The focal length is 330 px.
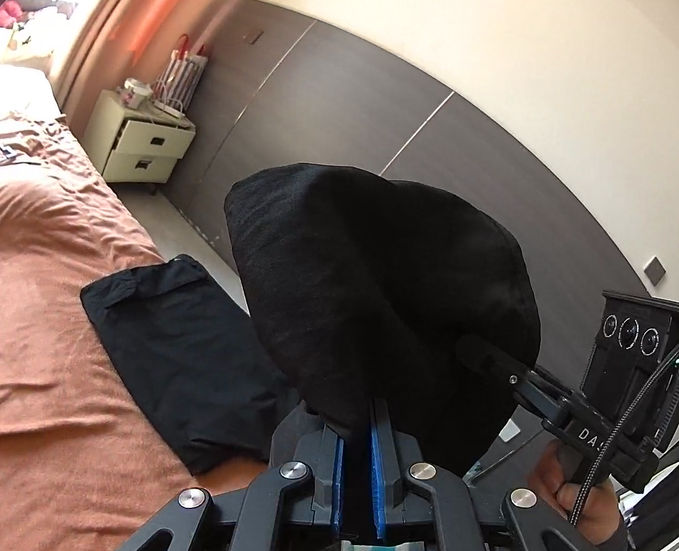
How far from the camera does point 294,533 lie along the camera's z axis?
58 mm

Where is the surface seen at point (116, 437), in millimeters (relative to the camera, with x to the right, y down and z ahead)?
(-236, 157, 250)

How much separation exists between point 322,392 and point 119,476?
0.935ft

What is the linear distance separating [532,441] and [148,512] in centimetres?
128.2

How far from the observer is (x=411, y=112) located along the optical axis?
1.042m

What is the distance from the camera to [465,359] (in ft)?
0.473

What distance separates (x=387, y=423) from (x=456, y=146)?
1106mm

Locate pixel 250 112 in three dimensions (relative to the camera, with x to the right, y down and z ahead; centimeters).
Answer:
(-37.9, -70.7, 125.0)

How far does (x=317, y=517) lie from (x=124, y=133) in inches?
56.83

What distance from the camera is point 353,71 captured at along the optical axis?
1088mm

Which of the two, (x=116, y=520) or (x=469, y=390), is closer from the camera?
(x=469, y=390)

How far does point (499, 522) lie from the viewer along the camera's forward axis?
53 millimetres

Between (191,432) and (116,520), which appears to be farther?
(191,432)

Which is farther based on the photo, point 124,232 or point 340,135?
point 340,135

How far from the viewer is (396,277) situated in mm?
140

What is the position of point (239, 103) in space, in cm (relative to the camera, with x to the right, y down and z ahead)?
(-44.0, -77.1, 126.3)

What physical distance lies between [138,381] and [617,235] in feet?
4.382

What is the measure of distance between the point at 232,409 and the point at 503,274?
0.321 m

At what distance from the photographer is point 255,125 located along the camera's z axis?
124.9cm

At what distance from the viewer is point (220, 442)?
1.003 ft

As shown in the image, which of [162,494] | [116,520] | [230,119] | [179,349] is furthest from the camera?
[230,119]

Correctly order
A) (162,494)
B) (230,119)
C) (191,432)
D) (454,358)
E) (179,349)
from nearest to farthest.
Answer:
(454,358), (162,494), (191,432), (179,349), (230,119)

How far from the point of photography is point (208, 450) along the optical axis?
294 mm
